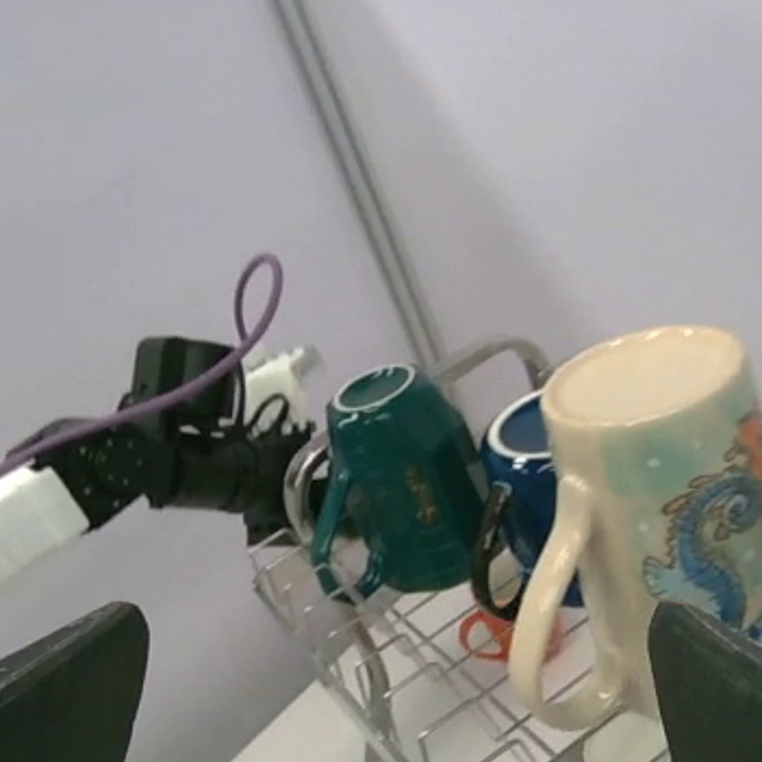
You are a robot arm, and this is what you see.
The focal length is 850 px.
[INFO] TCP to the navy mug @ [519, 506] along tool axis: 6.8 inches
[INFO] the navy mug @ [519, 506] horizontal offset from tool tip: 2.1 inches to the right
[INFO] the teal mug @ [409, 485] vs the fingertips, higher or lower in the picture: higher
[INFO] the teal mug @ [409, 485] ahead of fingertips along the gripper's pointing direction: 8.3 inches
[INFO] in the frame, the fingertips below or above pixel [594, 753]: above
